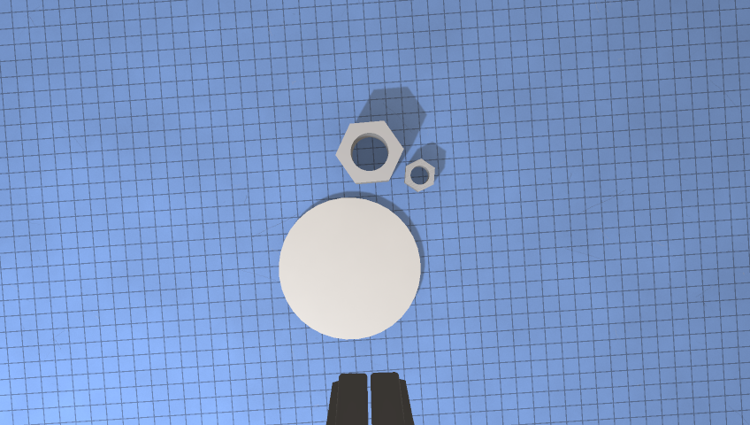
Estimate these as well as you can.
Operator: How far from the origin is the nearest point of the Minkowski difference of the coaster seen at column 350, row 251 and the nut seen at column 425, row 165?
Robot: around 2.1 cm
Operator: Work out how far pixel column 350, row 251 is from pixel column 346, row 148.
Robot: around 7.1 cm
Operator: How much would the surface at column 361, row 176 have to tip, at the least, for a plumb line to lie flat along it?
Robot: around 90 degrees
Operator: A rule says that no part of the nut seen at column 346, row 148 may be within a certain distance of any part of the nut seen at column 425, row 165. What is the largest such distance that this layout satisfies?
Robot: around 0.6 cm
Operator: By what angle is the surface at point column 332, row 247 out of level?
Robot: around 0 degrees
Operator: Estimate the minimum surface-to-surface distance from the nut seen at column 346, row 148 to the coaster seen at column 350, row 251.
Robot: around 0.9 cm
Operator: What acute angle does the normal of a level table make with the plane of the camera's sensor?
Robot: around 89 degrees
